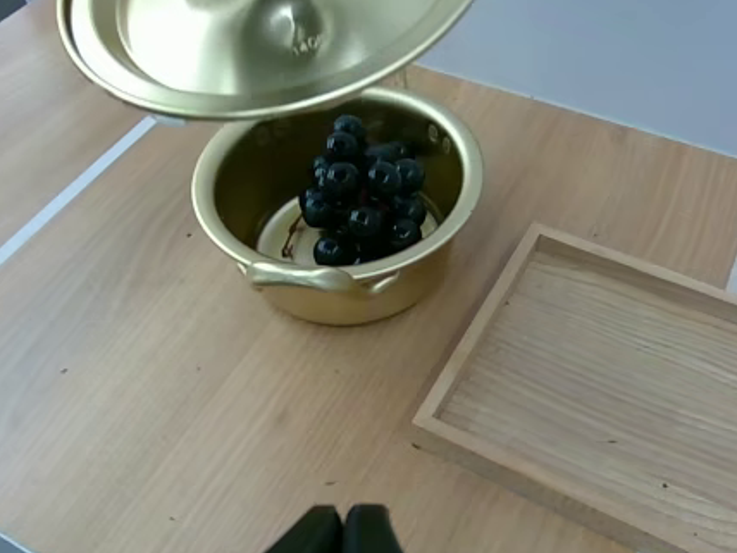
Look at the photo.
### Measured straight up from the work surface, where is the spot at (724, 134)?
It's 1.5 cm up.

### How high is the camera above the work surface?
The camera is at 33.0 cm.

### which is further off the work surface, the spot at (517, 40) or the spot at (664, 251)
The spot at (517, 40) is higher.

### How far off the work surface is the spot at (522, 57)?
Its height is 3.2 cm.

